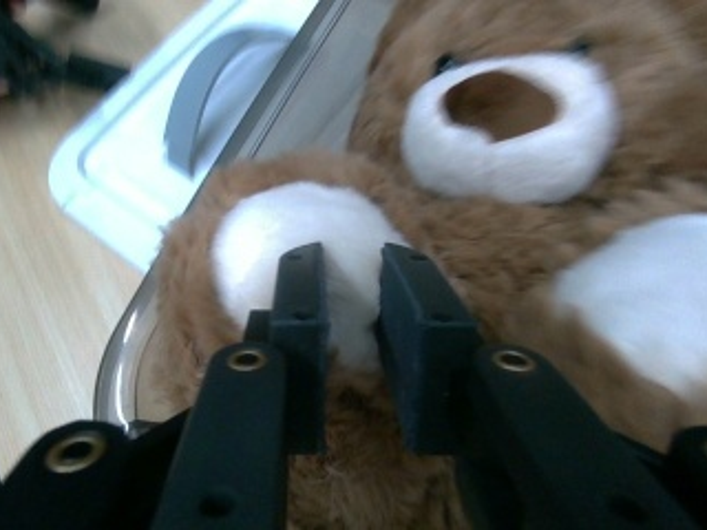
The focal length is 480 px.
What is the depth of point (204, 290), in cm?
12.0
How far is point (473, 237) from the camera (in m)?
0.15
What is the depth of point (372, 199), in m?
0.15
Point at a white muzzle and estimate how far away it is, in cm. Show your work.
Location: (511, 122)
Opposite edges: (510, 58), (510, 202)
Apparent size = 202 - 58 = 144 px
True size: about 4.6 cm
Depth = focal length * true size / apparent size = 480 * 4.6 / 144 = 15.3 cm
